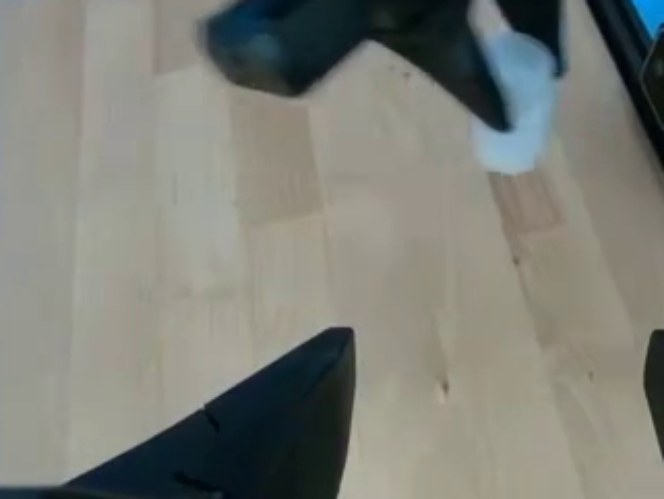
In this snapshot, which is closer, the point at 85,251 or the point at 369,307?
the point at 369,307

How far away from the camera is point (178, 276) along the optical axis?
0.385 m

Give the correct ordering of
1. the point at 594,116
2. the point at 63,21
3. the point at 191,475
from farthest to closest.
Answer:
the point at 63,21 → the point at 594,116 → the point at 191,475

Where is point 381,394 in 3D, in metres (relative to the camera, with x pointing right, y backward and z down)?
(0.025, -0.328, 0.071)

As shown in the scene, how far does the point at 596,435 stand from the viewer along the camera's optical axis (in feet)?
0.972

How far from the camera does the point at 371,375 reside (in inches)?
13.13

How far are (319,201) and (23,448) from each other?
19.3 cm

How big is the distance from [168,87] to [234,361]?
0.199 m

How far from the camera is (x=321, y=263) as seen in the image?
370 mm

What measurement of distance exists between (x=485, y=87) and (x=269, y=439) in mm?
198

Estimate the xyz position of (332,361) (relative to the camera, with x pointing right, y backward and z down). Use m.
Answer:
(0.000, -0.094, 0.015)

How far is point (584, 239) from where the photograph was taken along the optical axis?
0.345 m

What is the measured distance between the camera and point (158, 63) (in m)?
0.470

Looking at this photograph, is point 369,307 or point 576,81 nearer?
point 369,307

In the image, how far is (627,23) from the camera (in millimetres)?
407

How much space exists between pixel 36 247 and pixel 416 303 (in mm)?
223

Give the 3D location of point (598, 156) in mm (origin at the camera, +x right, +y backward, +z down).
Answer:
(154, -369, -54)

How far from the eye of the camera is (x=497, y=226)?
359 mm

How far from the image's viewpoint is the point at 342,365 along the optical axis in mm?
97

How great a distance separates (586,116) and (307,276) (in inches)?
7.46

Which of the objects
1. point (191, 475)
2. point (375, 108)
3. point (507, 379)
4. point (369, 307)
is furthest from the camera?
point (375, 108)

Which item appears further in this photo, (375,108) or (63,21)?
(63,21)

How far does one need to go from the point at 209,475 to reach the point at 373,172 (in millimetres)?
336
